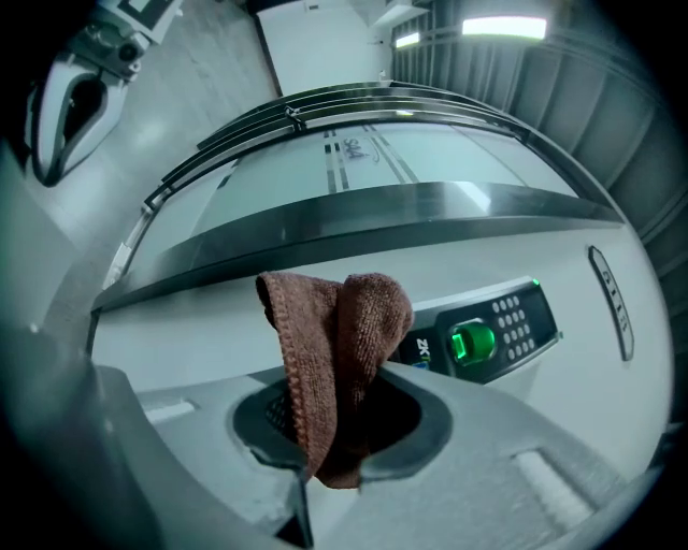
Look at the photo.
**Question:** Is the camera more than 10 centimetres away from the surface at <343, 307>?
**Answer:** no

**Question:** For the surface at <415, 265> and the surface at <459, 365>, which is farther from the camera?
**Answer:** the surface at <415, 265>

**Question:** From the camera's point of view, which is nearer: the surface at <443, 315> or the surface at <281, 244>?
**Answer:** the surface at <443, 315>

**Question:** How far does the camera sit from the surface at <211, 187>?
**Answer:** 55.0 centimetres

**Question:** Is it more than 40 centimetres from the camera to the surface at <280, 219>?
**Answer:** no

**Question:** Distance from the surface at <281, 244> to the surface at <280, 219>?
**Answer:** 4.4 centimetres

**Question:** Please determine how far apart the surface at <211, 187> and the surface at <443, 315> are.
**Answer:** 89.8 centimetres

